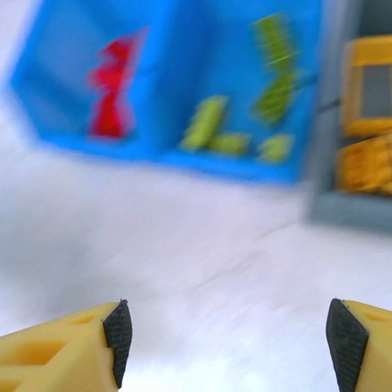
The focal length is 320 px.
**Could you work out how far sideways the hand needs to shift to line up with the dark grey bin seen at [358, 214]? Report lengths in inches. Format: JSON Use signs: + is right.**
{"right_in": 4.4}

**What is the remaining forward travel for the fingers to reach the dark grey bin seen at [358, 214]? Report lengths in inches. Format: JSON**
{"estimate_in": 6.8}

